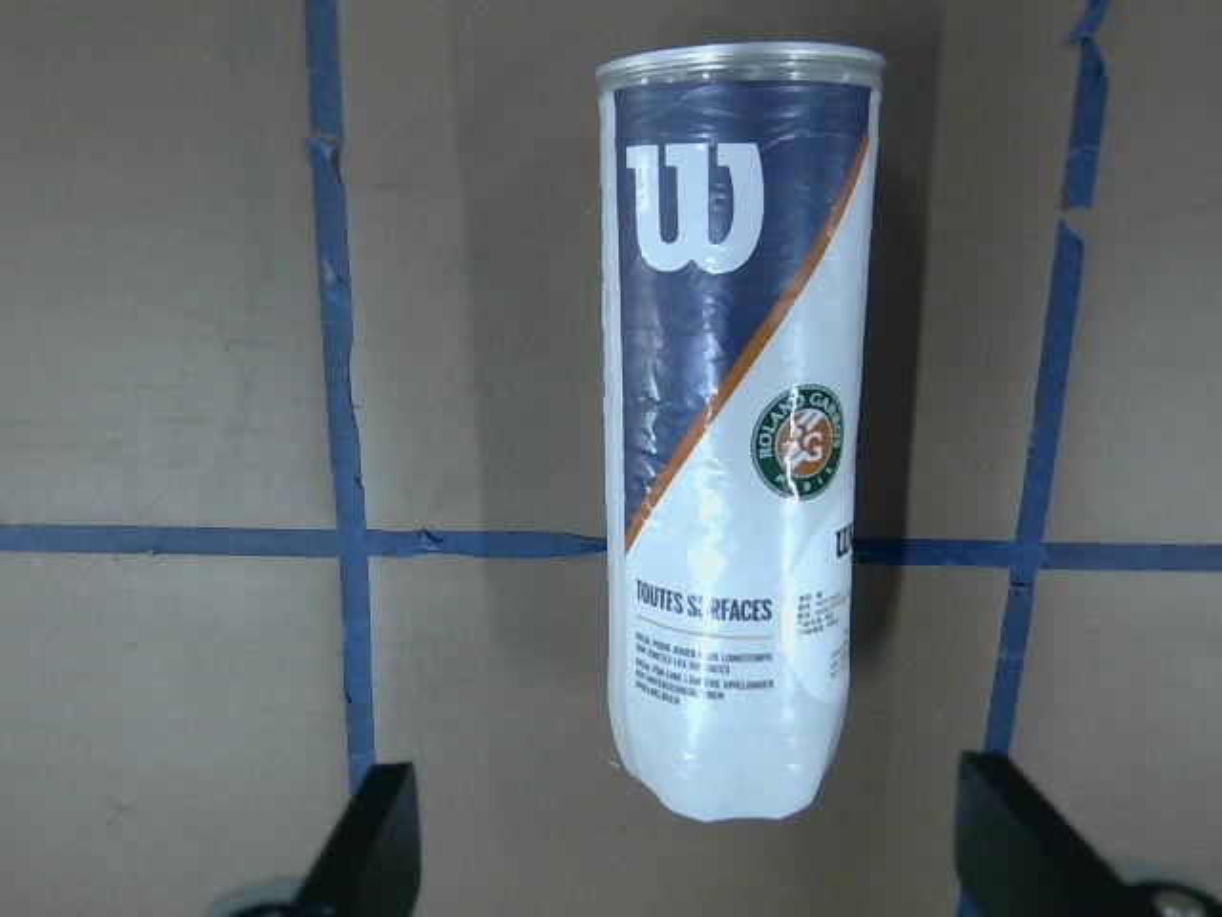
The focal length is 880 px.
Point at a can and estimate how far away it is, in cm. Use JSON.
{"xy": [739, 148], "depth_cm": 21.1}
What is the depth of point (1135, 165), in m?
0.28
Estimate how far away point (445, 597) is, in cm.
31.5
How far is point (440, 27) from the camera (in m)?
0.27
